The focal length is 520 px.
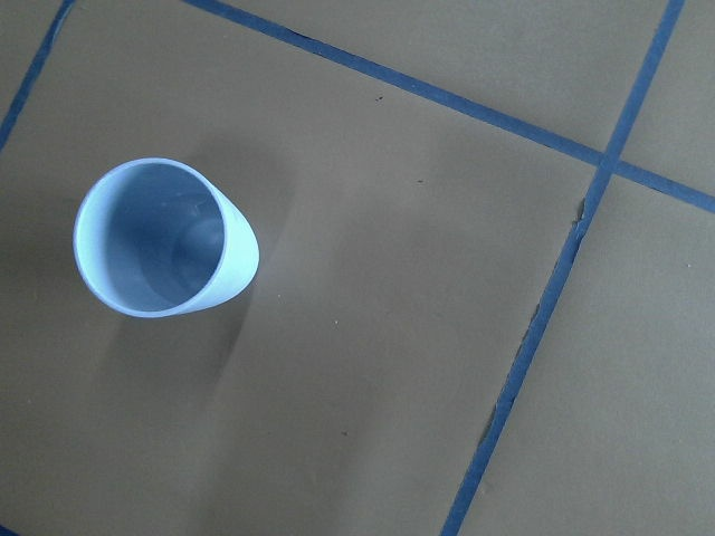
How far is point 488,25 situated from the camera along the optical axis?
357 mm

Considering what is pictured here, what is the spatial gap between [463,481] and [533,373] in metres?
0.084

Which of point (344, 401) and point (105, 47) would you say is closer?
point (344, 401)

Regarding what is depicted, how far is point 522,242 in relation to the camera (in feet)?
1.128

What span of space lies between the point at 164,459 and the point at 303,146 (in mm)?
233

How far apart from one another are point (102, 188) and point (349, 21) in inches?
8.24

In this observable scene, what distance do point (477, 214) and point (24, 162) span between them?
326 millimetres

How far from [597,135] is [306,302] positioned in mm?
225

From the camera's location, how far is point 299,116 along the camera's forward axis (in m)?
0.361

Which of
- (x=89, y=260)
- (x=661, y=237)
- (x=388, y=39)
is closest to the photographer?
(x=89, y=260)

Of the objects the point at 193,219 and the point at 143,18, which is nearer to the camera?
the point at 193,219

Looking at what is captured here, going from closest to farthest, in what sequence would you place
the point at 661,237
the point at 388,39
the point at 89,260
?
the point at 89,260, the point at 661,237, the point at 388,39

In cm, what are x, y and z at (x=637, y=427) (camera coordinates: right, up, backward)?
(17.8, -10.3, -33.0)

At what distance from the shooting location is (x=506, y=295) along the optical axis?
13.46 inches

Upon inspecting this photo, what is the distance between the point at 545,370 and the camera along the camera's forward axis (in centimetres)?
33.6

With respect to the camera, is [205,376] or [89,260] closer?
[89,260]

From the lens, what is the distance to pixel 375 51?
1.186ft

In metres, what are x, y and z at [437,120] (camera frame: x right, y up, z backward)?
(0.054, 0.100, -0.354)

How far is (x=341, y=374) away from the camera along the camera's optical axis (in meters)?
0.345

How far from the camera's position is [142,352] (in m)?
0.356

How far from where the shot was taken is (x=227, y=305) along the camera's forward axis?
354mm

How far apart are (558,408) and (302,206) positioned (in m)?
0.216

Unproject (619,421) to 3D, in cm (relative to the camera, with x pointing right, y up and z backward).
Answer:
(16.7, -10.0, -33.1)
